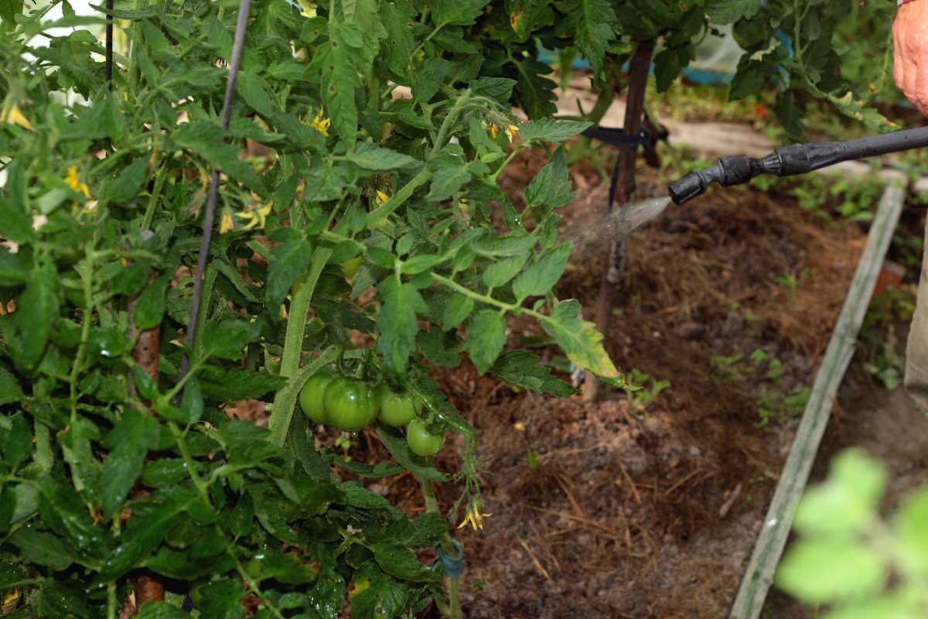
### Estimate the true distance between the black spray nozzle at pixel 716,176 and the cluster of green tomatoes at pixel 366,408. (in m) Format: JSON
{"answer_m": 0.51}

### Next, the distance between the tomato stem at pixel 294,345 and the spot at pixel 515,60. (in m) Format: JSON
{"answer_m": 0.54}

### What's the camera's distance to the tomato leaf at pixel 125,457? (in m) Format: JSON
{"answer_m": 1.16}

